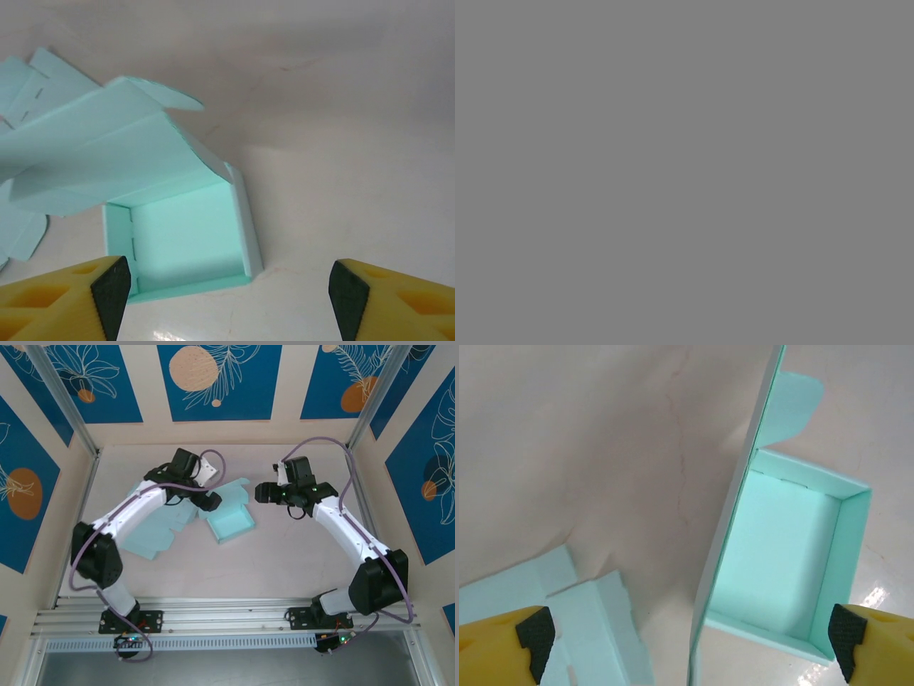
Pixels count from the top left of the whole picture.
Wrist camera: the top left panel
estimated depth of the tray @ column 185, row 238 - 30.6 cm
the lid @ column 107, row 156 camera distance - 21.2 cm
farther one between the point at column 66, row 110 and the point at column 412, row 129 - the point at column 412, row 129
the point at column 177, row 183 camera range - 28.6 cm
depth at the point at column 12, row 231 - 40.3 cm
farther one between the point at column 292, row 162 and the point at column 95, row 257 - the point at column 95, row 257
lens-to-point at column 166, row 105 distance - 16.7 cm
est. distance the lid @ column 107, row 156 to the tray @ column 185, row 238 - 13.4 cm
